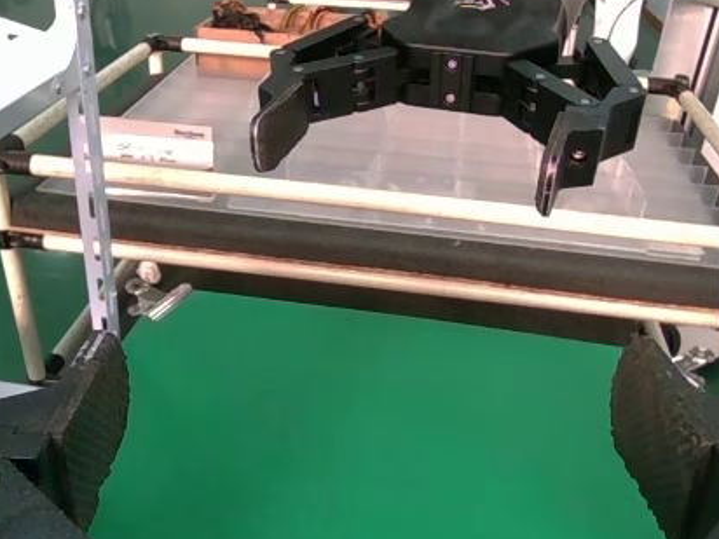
Prompt: Between point x=266, y=243 and the roller rack located at x=376, y=220, what's the distance?
Response: 160 mm

Prompt: Say the depth of point x=632, y=423.
Response: 150 mm

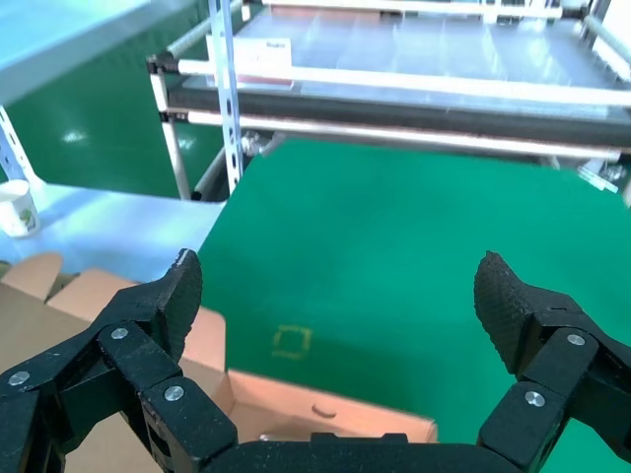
Prompt: Between the paper cup located at x=10, y=207 and point x=317, y=222, what's the distance?
Response: 534 mm

Prompt: Say the depth of the paper cup located at x=10, y=207.
Response: 727 mm

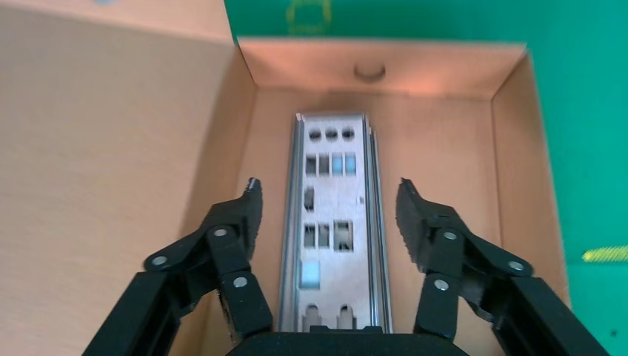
Prompt: Between point x=175, y=302 and point x=235, y=284, what's the distance?
Response: 25 mm

Prompt: Say the depth of point x=175, y=302.
Response: 102 mm

